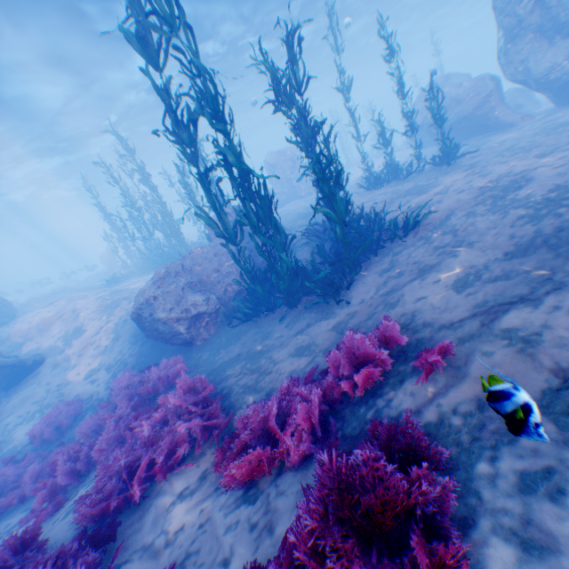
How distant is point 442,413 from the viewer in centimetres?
261

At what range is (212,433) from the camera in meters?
4.69

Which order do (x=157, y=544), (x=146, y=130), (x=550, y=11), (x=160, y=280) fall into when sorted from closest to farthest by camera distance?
(x=157, y=544)
(x=160, y=280)
(x=550, y=11)
(x=146, y=130)

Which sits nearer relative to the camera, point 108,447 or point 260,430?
point 260,430

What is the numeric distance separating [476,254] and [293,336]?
3799 mm

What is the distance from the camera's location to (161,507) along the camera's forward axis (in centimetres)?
368

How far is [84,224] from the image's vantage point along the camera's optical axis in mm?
75250

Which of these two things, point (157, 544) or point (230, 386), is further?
point (230, 386)

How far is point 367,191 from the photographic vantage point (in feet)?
43.1

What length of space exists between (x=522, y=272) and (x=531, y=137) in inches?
349

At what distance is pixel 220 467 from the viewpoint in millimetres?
3689

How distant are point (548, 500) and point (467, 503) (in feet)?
1.44

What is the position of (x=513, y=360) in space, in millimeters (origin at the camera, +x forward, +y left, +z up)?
(2652, -2134, -709)

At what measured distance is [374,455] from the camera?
1.80m

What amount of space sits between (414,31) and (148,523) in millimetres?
53526

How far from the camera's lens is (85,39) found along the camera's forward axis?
15.5 meters

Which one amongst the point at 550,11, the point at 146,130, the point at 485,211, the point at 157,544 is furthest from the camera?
the point at 146,130

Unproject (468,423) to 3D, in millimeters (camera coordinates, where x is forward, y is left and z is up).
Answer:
(2371, -1530, -1160)

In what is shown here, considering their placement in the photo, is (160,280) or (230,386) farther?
(160,280)

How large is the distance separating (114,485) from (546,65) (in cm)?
1861

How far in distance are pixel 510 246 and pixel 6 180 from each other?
4068cm

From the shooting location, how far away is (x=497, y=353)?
2830mm

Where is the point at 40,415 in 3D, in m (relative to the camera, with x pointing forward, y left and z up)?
(9.48, 8.13, -4.37)
